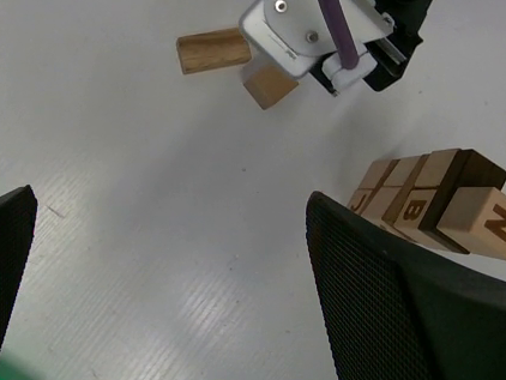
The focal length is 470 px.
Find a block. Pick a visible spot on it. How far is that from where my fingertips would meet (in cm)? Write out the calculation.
Where the fingertips would meet: pixel (167, 197), depth ≈ 14.9 cm
Block: pixel (482, 217), depth ≈ 25.5 cm
Ahead = object depth − fingertip depth = 25.5 − 14.9 = 10.6 cm
Right of the fingertips ≈ 16.8 cm
Down from the fingertips ≈ 2.4 cm
Distance = √(ahead² + right² + down²) = √(10.6² + 16.8² + 2.4²) = 20.0 cm
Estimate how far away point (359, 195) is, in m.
0.41
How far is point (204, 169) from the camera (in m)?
0.40
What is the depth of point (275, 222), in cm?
40.6
